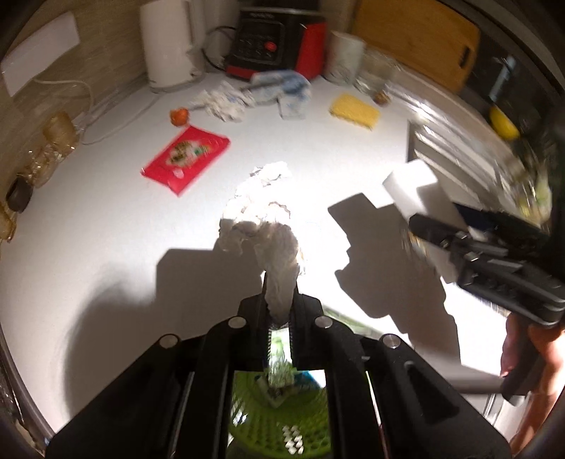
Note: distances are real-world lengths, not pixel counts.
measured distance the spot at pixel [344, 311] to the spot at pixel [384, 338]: 14.3 cm
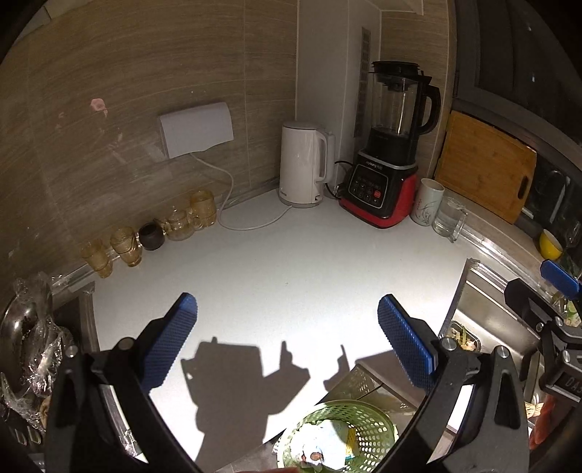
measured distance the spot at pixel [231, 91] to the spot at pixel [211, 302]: 54.8 cm
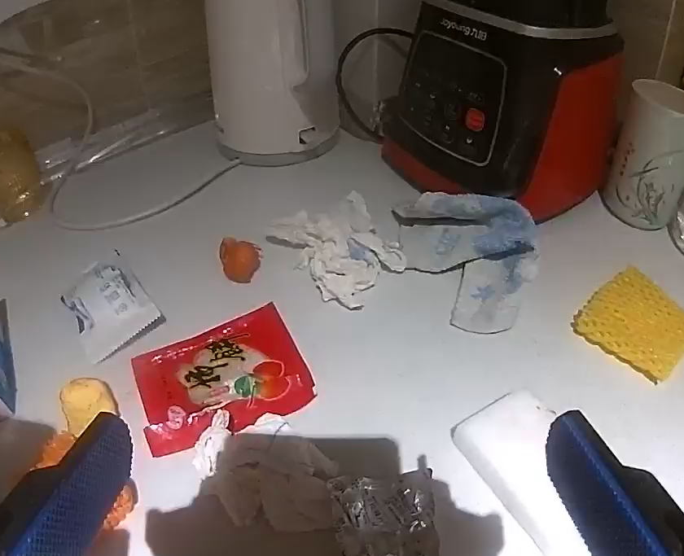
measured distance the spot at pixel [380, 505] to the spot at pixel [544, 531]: 9.9 cm
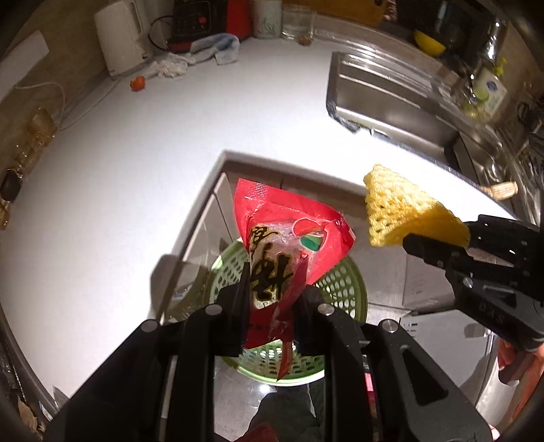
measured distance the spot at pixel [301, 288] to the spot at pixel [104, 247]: 20.6 cm
